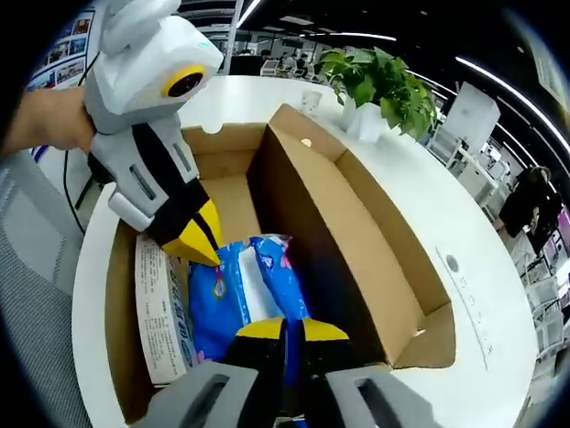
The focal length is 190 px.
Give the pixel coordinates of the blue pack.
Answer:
(233,299)

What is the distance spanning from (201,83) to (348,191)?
0.234m

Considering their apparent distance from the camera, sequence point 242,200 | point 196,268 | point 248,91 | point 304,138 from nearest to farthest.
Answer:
point 196,268, point 242,200, point 304,138, point 248,91

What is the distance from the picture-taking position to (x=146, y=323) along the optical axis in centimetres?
8.5

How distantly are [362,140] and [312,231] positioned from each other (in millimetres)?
503

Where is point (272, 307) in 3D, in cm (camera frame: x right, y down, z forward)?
(-0.9, 6.7, 12.9)

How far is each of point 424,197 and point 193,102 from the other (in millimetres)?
798

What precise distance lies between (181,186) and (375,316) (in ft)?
0.511

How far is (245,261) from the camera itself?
0.148 meters

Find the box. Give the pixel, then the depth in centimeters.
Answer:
(375, 258), 16.2 centimeters

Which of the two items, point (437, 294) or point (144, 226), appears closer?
point (144, 226)

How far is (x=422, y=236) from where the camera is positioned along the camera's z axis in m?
0.288

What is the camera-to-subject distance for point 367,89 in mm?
354

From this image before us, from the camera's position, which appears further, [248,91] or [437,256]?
[248,91]

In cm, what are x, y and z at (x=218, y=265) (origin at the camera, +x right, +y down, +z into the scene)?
(-5.3, 4.0, 14.4)

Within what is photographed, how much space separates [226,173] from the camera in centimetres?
28.6

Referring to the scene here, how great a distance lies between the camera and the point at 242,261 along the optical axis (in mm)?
147

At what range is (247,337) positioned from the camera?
78 mm

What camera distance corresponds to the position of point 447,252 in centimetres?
27.6
